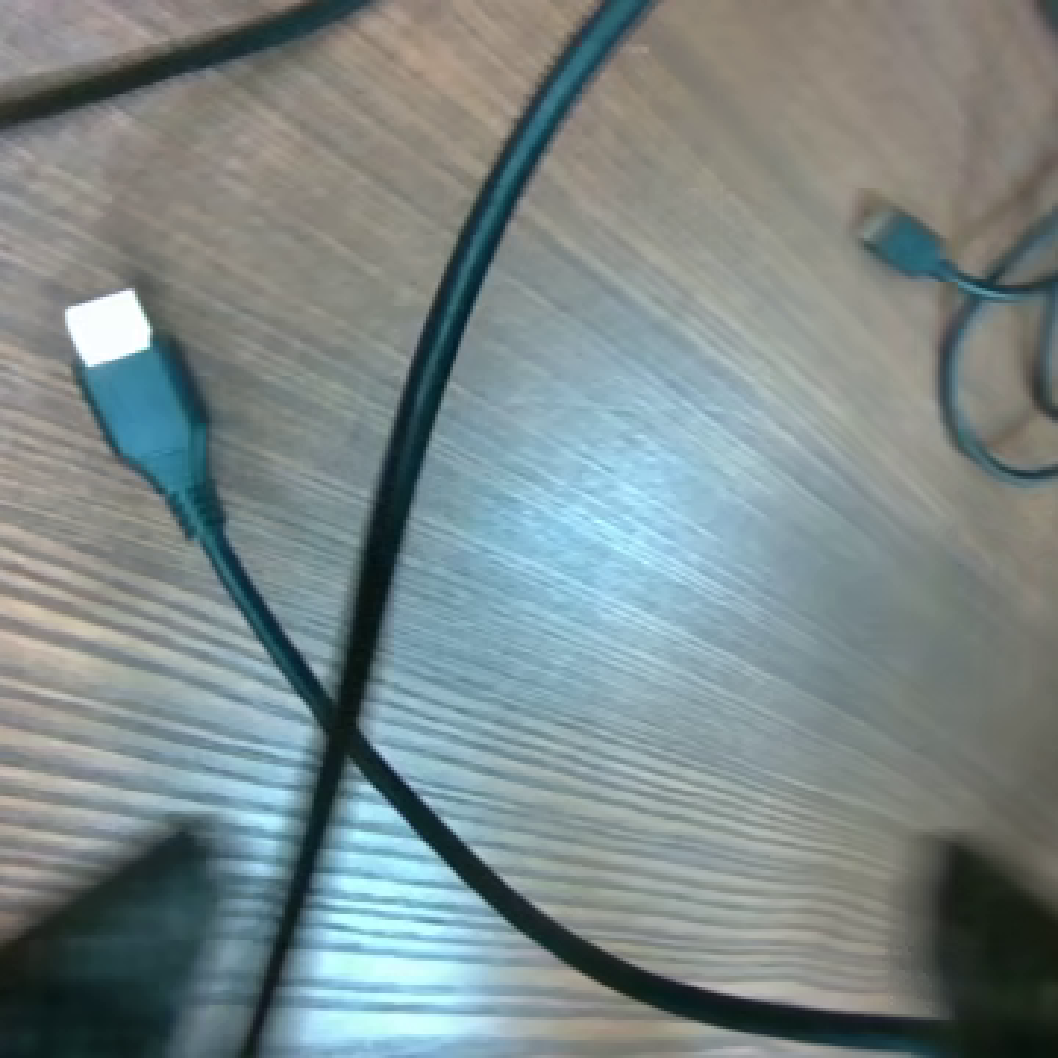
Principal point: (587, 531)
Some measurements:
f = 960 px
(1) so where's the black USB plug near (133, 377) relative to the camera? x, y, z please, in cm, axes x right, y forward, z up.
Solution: [-9.1, 19.1, 3.1]
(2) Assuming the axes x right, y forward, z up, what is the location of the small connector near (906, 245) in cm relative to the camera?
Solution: [10.6, 31.2, 9.4]
